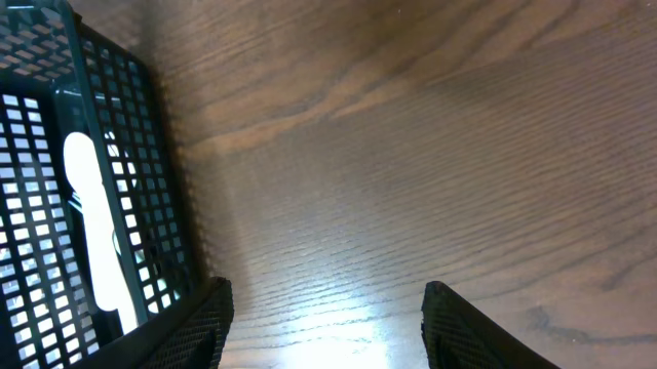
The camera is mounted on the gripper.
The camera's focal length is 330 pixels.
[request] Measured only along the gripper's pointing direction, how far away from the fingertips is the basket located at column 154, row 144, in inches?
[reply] 7.3 inches
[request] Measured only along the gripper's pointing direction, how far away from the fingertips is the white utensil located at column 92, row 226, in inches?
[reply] 6.9 inches
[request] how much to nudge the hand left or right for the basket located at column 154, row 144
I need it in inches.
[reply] 5.5 inches left
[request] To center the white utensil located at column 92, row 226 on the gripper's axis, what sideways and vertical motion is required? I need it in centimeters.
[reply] 20.5 centimeters left / 8.3 centimeters down
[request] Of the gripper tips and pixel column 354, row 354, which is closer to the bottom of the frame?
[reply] pixel column 354, row 354
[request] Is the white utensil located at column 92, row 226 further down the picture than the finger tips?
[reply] no
